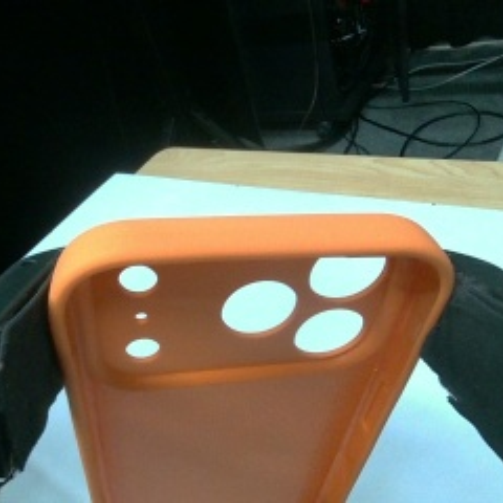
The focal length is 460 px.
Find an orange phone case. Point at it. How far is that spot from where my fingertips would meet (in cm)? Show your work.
Where the fingertips would meet: pixel (236, 277), depth ≈ 11.2 cm
Orange phone case: pixel (227, 413), depth ≈ 9.9 cm
Ahead = object depth - fingertip depth = 9.9 - 11.2 = -1.3 cm
Right of the fingertips ≈ -0.3 cm
Down from the fingertips ≈ 2.9 cm
Total distance = √(ahead² + right² + down²) = √((-1.3)² + (-0.3)² + 2.9²) = 3.2 cm
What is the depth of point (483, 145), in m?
1.403
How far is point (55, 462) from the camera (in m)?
0.313
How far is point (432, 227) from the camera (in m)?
0.363
